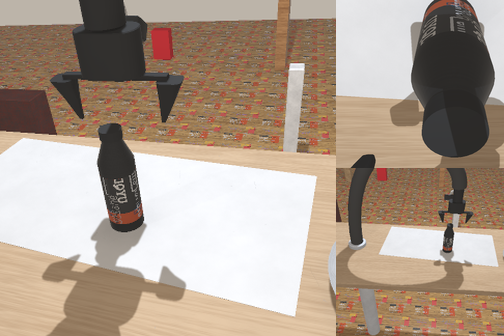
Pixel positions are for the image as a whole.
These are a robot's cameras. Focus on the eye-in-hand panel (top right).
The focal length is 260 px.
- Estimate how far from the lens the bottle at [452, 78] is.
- It's roughly 126mm from the lens.
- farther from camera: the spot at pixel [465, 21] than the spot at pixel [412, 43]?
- no
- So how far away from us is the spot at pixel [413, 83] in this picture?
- Looks like 153mm.
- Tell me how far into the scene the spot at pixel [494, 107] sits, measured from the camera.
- Depth: 291mm.
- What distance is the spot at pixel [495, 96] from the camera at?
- Approximately 283mm.
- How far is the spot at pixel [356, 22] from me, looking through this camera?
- The spot at pixel [356, 22] sits about 252mm away.
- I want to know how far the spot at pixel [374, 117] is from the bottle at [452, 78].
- It comes to 203mm.
